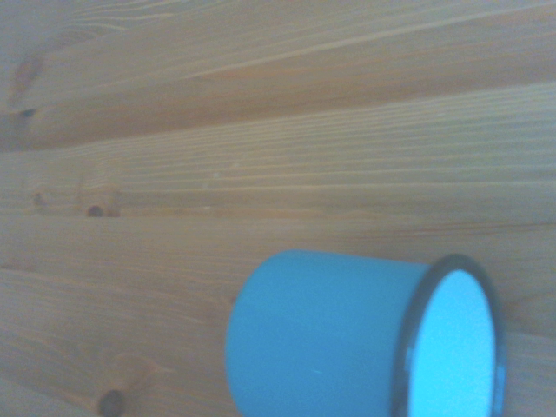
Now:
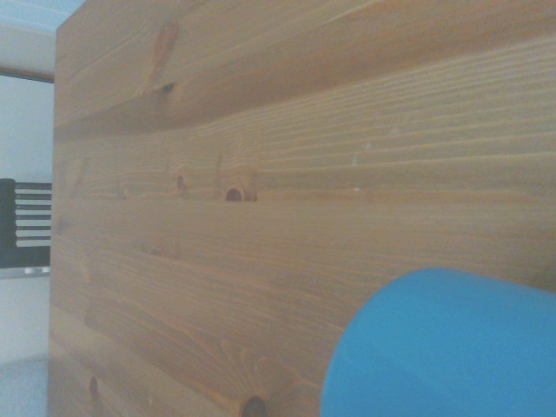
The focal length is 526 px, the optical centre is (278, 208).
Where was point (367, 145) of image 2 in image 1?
[215, 174]
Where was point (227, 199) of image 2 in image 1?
[88, 215]
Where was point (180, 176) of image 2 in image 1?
[38, 195]
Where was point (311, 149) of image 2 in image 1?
[169, 176]
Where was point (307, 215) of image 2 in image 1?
[164, 228]
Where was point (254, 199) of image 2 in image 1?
[116, 215]
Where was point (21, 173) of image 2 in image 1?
out of view
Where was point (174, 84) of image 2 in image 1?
[34, 110]
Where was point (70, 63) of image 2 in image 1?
out of view
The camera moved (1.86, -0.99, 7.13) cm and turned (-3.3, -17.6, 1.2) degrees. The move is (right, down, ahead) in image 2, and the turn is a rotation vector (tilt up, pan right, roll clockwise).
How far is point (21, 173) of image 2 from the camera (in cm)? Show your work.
Match in image 1: out of view, so can't triangulate
Estimated depth: about 123.0 cm
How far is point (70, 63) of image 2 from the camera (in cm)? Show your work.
Match in image 1: out of view, so can't triangulate
Estimated depth: about 61.5 cm
